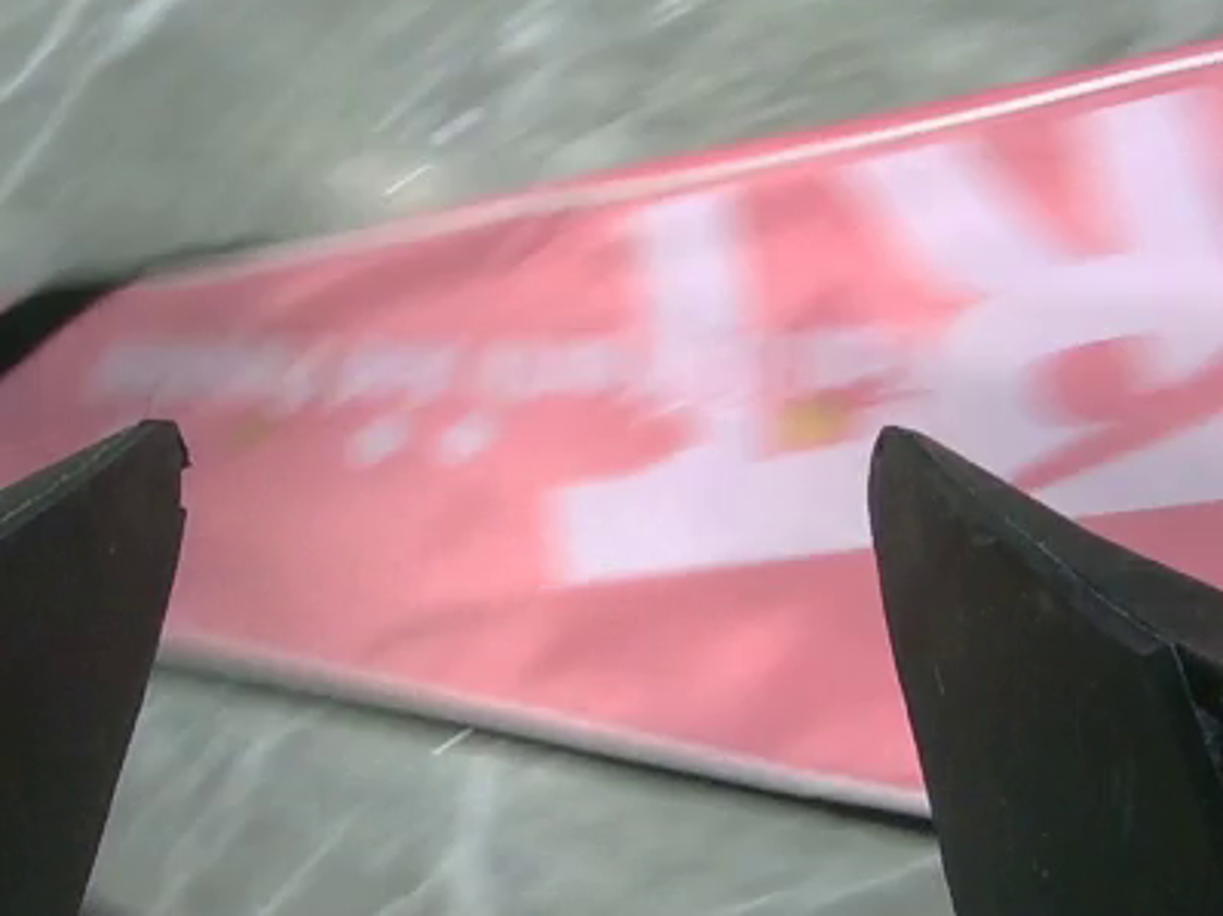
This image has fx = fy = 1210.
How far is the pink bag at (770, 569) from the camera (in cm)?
30.8
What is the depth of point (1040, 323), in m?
0.29
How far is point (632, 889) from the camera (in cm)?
31.4
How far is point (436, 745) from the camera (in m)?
0.33
